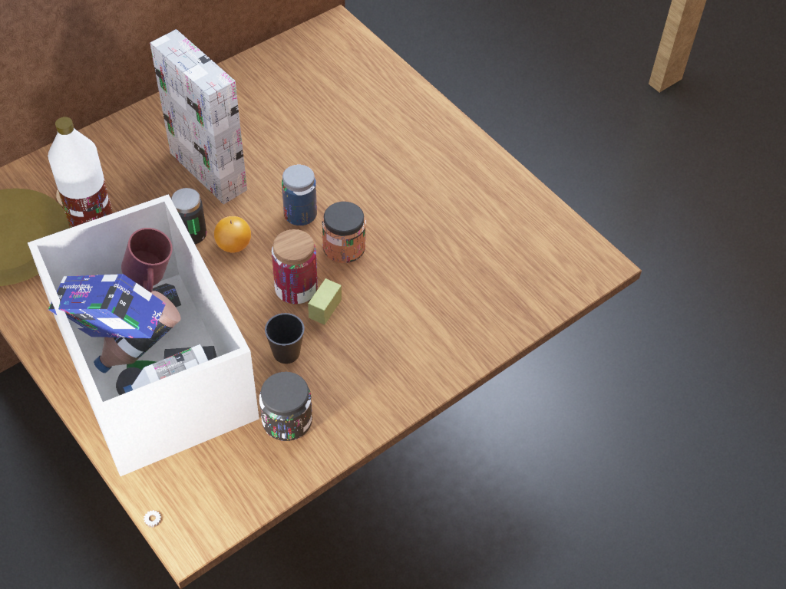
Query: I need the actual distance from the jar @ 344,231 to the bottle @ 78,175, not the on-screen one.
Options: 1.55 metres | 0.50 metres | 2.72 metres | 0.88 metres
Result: 0.50 metres
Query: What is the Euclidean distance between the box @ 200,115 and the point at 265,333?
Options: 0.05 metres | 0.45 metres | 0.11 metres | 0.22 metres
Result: 0.45 metres
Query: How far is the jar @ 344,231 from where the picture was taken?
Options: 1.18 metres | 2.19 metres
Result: 2.19 metres
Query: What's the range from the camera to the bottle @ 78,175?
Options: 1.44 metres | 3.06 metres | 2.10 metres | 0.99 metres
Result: 2.10 metres
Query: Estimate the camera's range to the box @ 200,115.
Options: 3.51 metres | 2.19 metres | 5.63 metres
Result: 2.19 metres
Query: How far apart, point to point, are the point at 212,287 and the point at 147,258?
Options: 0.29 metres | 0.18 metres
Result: 0.18 metres
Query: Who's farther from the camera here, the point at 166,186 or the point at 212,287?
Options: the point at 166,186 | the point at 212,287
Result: the point at 166,186
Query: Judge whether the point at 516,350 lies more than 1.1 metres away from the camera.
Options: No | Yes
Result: Yes
